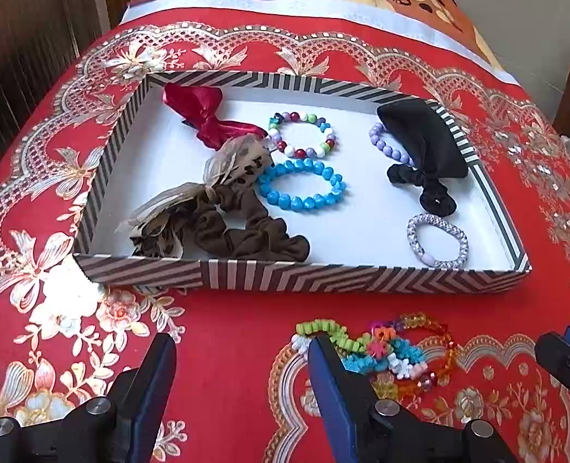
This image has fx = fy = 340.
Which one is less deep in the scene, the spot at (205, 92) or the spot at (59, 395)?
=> spot at (59, 395)
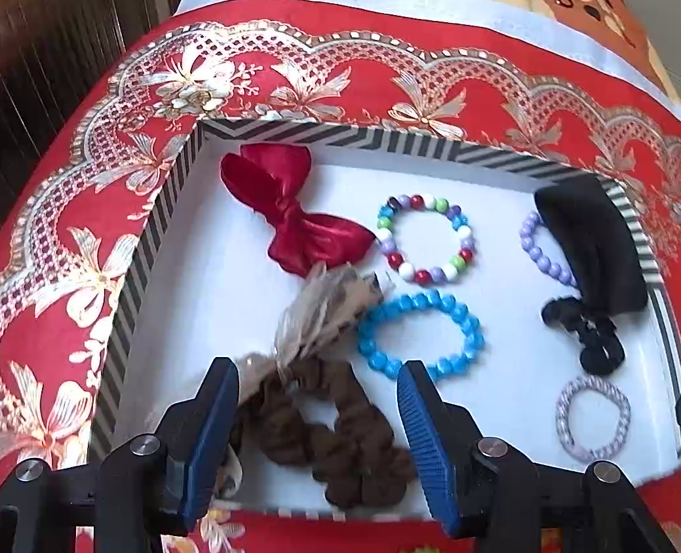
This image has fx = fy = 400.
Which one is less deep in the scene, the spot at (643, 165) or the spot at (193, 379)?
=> spot at (193, 379)
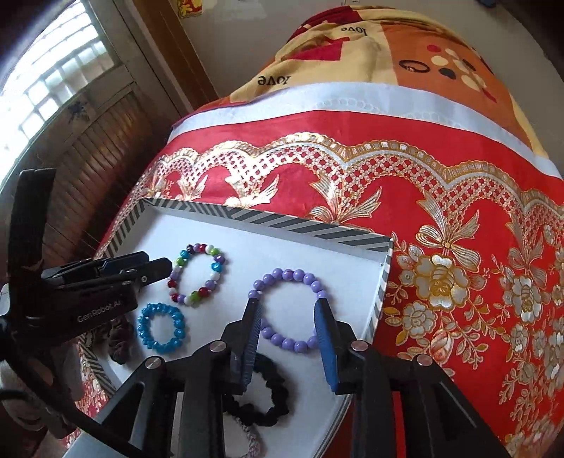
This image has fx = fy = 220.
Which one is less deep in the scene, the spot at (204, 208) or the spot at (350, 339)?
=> spot at (350, 339)
